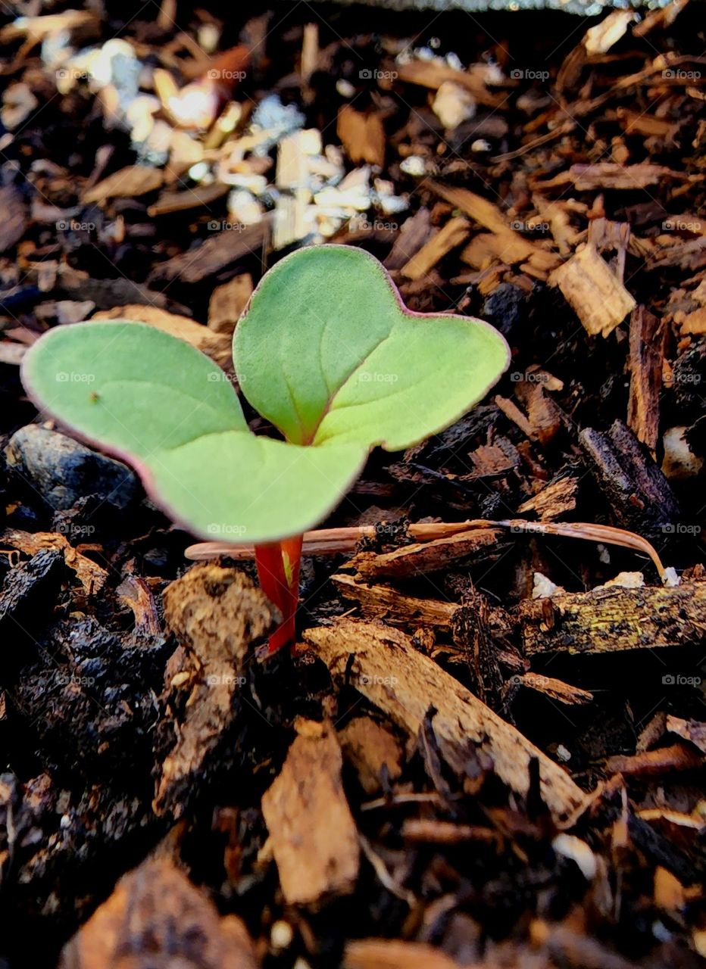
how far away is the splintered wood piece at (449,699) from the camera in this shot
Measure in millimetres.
69

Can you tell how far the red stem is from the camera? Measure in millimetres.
69

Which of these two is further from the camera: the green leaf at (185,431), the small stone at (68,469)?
small stone

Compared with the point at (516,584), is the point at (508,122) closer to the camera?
no

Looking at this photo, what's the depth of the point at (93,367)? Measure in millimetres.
58

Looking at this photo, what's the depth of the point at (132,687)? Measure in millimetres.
69

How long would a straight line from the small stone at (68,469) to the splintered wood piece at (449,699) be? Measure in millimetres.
44

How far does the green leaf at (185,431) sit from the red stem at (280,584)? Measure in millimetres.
16

